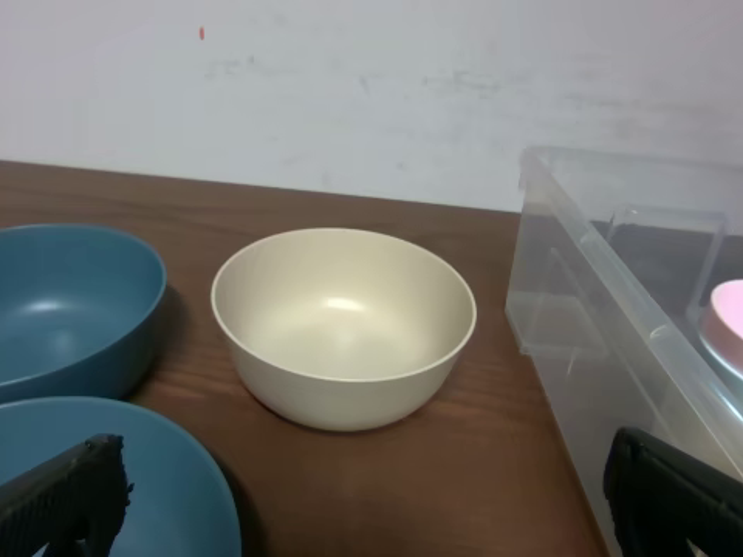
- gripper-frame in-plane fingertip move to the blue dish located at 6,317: left: 9.9 in / down: 4.3 in
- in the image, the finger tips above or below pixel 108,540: above
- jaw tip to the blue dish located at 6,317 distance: 14.3 in
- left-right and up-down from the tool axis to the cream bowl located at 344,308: left: 0.4 in / down: 4.9 in
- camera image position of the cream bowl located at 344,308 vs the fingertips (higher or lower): higher
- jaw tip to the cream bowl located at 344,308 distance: 12.0 in
